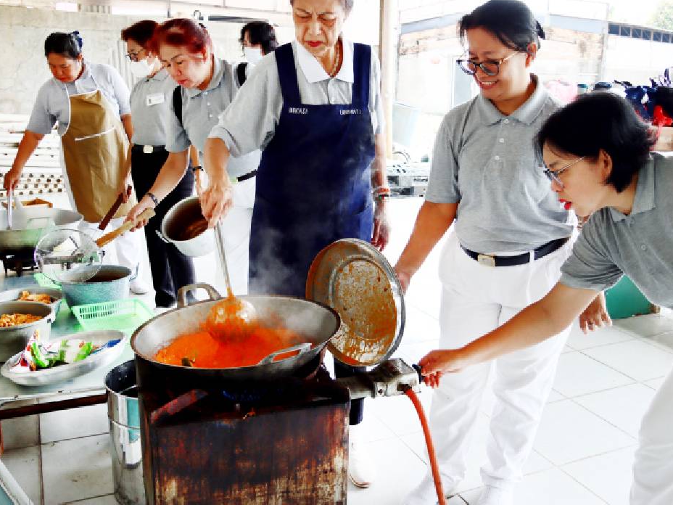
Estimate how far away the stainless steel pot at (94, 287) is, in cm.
268.9
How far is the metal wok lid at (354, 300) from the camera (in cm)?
159.7
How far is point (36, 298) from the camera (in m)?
2.73
